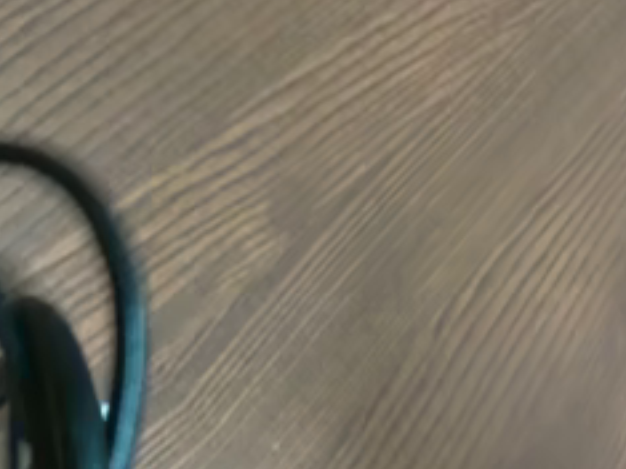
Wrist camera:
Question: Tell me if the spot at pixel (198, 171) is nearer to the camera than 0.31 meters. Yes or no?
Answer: no

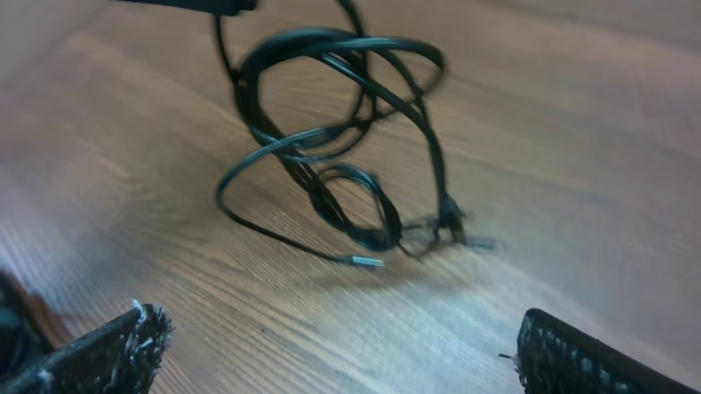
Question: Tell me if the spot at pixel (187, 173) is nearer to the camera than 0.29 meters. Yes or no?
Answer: no

